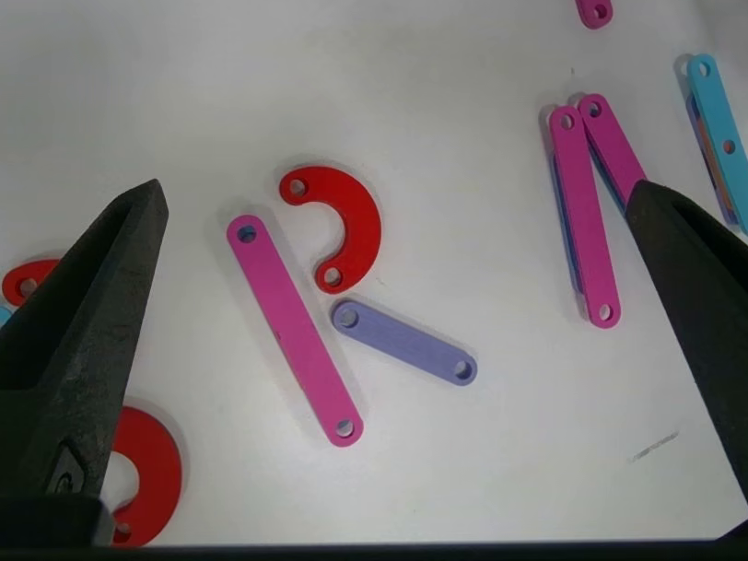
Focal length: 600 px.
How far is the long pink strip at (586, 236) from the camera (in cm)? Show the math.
True size ≈ 13.1 cm
Edges: (561, 107), (605, 327)
Apparent size = √((605 - 561)² + (327 - 107)²) = 224 px
Distance = focal length · true size / apparent size = 600 · 13.1 / 224 = 35.1 cm
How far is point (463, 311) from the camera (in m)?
0.34
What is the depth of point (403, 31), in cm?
33.2
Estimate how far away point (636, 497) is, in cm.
35.5
